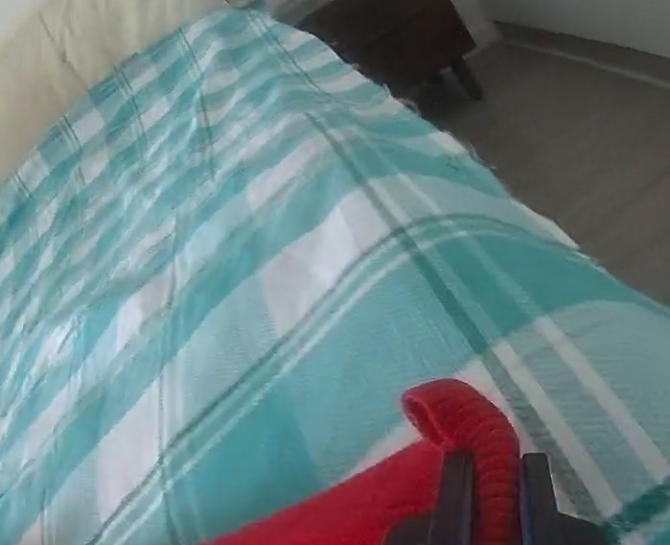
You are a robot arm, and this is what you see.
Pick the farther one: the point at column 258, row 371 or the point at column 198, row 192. the point at column 198, row 192
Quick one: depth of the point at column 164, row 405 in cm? 34.6 cm
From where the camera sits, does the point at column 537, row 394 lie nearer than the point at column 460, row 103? yes
